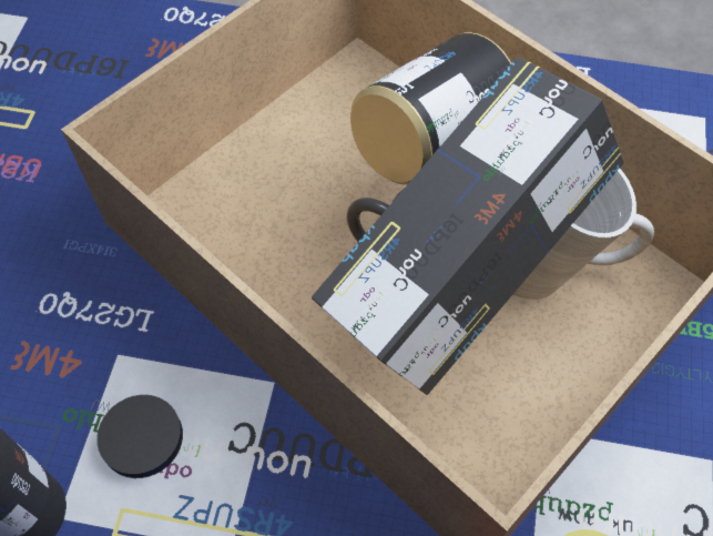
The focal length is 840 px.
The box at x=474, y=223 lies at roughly 47 centimeters from the camera.
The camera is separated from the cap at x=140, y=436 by 59 centimeters.
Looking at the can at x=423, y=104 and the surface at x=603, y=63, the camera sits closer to the can at x=423, y=104.
